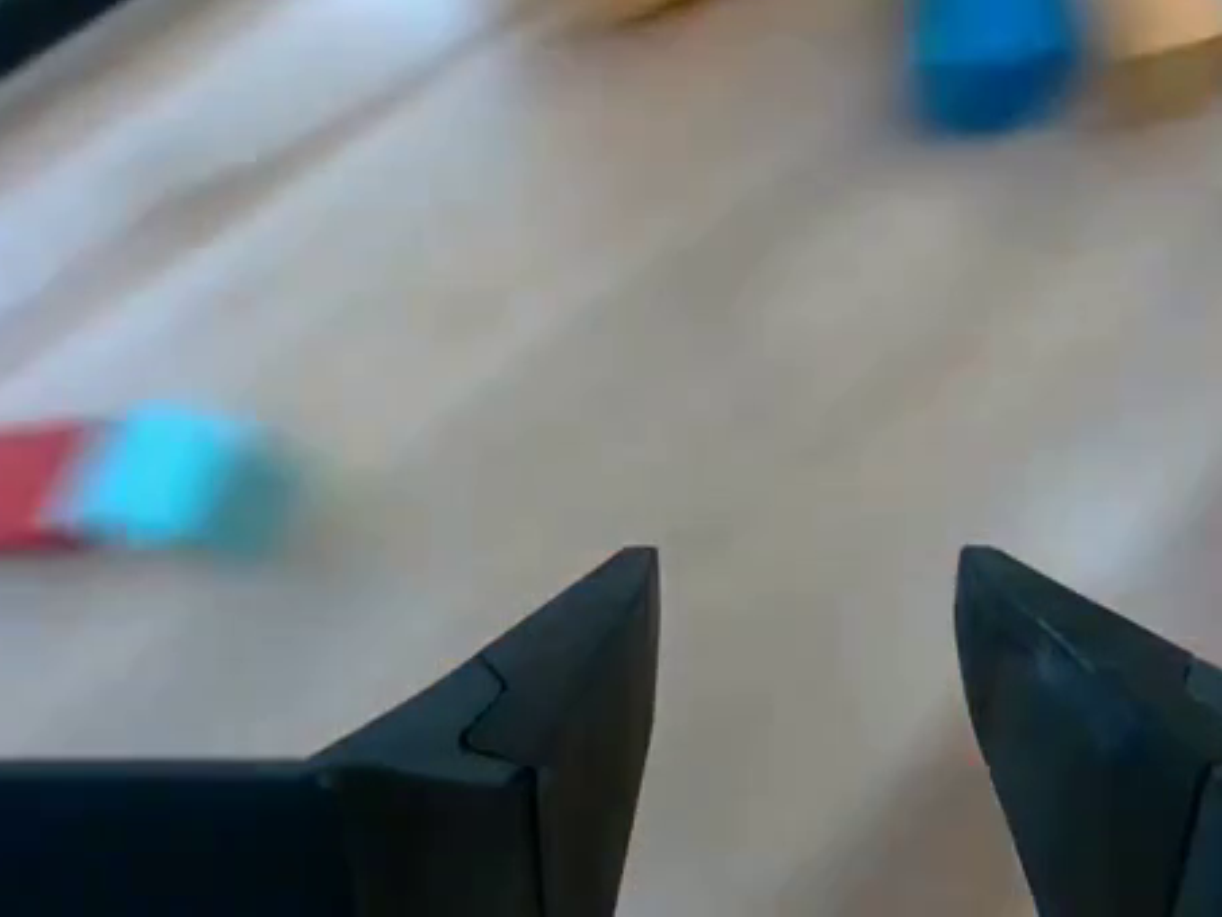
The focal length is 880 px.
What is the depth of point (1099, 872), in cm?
7.4
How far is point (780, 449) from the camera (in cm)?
21.6
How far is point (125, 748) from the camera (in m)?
0.207
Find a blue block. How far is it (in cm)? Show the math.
Location: (991, 12)
Edge pixels: (913, 39), (1077, 39)
Span in the image = 1077 - 913 = 164 px
Physical span ~ 4.0 cm
Depth = focal length * physical span / span in the image = 880 * 4.0 / 164 = 21.5 cm
